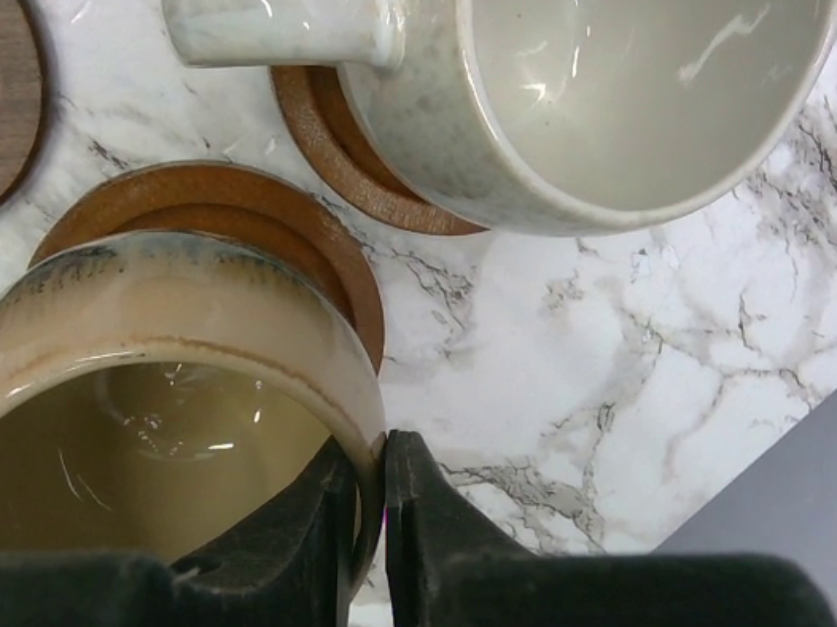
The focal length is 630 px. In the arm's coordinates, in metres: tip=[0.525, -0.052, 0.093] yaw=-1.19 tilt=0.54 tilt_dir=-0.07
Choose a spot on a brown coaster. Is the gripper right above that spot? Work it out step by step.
Brown coaster: pixel (325, 131)
Spot straight below the gripper: (322, 334)
Gap right in the image ≈ 0.003 m
Gap up in the image ≈ 0.066 m
Image right, in the arm's axes = (cos(yaw), sin(yaw)) = (cos(-1.19), sin(-1.19)) = (0.372, -0.928)
Image up, in the arm's axes = (-sin(yaw), cos(yaw)) = (0.928, 0.372)
Move = gap right × image right + gap up × image up = 0.003 × (0.372, -0.928) + 0.066 × (0.928, 0.372) = (0.062, 0.022) m
Target = tip + move = (0.525, -0.052) + (0.062, 0.022) = (0.587, -0.030) m
Length of the move = √(0.062² + 0.022²) = 0.066 m
Lined up (within 0.02 m)? 0.066 ≥ 0.02, so no
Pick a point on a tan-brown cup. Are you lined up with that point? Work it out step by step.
Tan-brown cup: pixel (155, 381)
Spot straight below the gripper: (322, 334)
Gap right in the image ≈ -0.052 m
Gap up in the image ≈ -0.002 m
Image right, in the arm's axes = (cos(yaw), sin(yaw)) = (cos(-1.19), sin(-1.19)) = (0.372, -0.928)
Image up, in the arm's axes = (-sin(yaw), cos(yaw)) = (0.928, 0.372)
Move = gap right × image right + gap up × image up = -0.052 × (0.372, -0.928) + (-0.002) × (0.928, 0.372) = (-0.021, 0.048) m
Target = tip + move = (0.525, -0.052) + (-0.021, 0.048) = (0.504, -0.004) m
Length of the move = √((-0.021)² + 0.048²) = 0.052 m
Lined up (within 0.02 m)? 0.052 ≥ 0.02, so no
